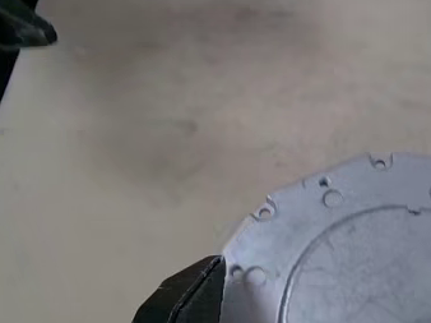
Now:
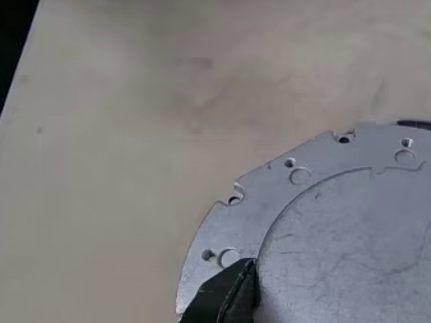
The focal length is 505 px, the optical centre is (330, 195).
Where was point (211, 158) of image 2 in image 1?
[189, 228]
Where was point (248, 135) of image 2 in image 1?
[227, 204]
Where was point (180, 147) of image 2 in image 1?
[158, 215]
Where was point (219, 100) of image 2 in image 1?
[200, 165]
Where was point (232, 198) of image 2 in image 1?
moved
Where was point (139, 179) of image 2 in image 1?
[115, 248]
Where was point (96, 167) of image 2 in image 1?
[70, 234]
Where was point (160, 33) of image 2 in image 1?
[141, 93]
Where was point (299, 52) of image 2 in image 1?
[281, 118]
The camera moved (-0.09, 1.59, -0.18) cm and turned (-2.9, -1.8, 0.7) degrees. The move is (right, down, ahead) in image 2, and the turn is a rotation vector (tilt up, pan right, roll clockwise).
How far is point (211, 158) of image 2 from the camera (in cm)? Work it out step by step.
Same point in image 1: (189, 228)
Lens distortion: small
Corrected for the turn = (189, 228) rotated by (2.9, 1.8, -0.7) degrees = (206, 204)
Disparity in y = 204 − 158 = 46 px
Pixels from centre = 204 − 195 = 9 px
Depth = (focal length × move down − pixels from centre × move ahead) / disparity = (505 × 1.59 − 9 × (-0.18)) / 46 = (802.95 − (-1.62)) / 46 = 804.57 / 46 = 17.5 cm
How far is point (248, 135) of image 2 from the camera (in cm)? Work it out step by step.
Same point in image 1: (227, 204)
Lens distortion: small
Corrected for the turn = (227, 204) rotated by (2.9, 1.8, -0.7) degrees = (243, 180)
Disparity in y = 180 − 135 = 45 px
Pixels from centre = 180 − 195 = -15 px
Depth = (focal length × move down − pixels from centre × move ahead) / disparity = (505 × 1.59 − (-15) × (-0.18)) / 45 = (802.95 − 2.7) / 45 = 800.25 / 45 = 17.8 cm
